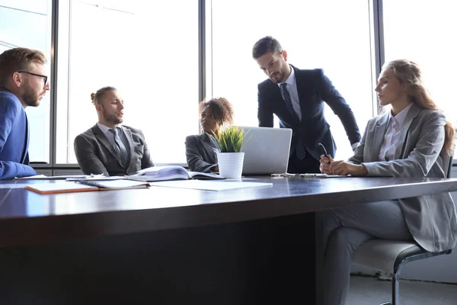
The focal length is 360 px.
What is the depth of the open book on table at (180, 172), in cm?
148.7
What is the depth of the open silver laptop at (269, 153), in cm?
197.4
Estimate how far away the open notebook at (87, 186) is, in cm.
95.5
